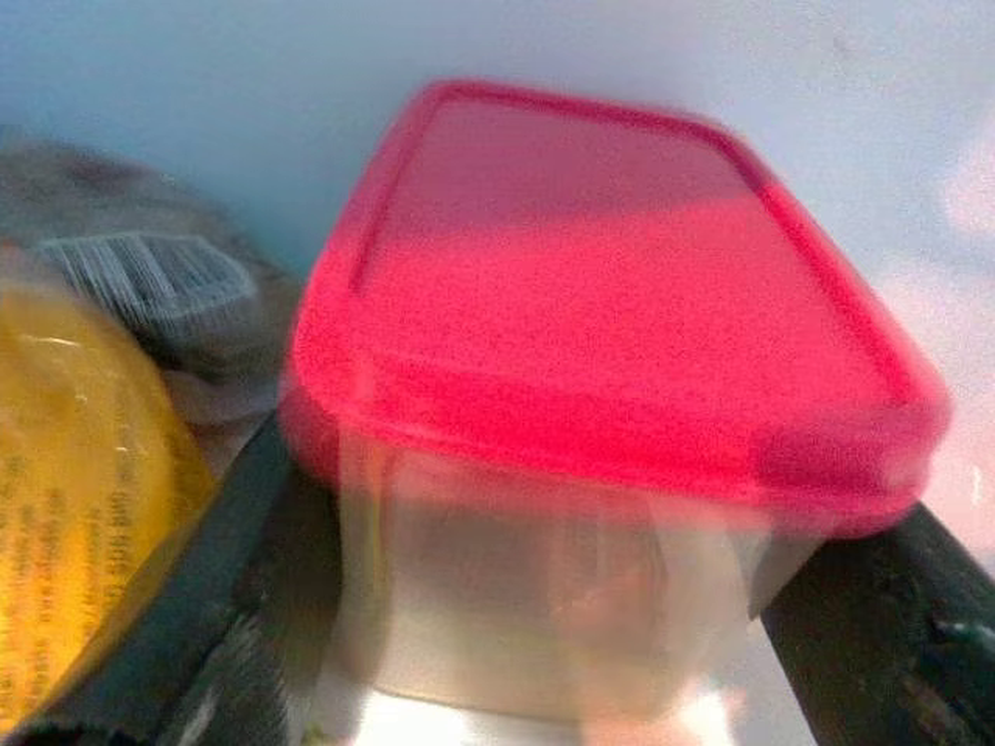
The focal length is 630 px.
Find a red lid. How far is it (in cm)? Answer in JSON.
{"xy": [565, 286], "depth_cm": 7.3}
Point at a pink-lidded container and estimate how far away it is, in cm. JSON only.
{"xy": [596, 384], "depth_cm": 6.2}
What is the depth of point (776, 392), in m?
0.07
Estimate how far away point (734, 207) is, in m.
0.10
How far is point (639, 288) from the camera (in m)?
0.07
